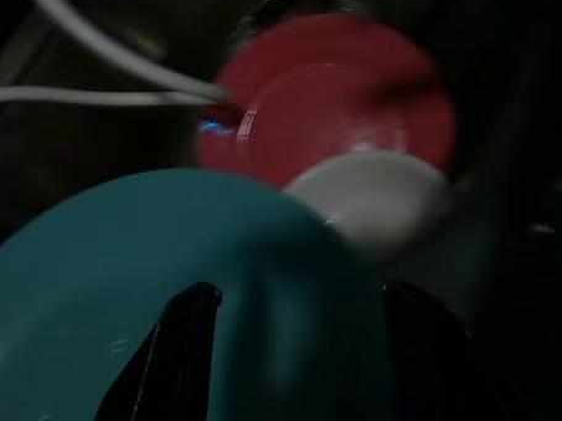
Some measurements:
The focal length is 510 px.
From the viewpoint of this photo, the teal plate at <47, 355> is 7 in away.
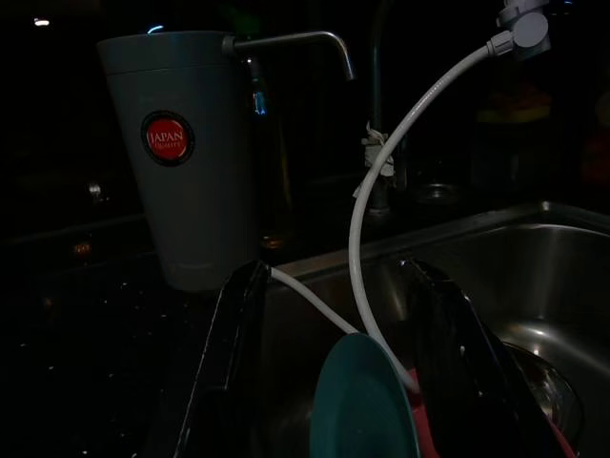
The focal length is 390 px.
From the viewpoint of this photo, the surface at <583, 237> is 20 in away.
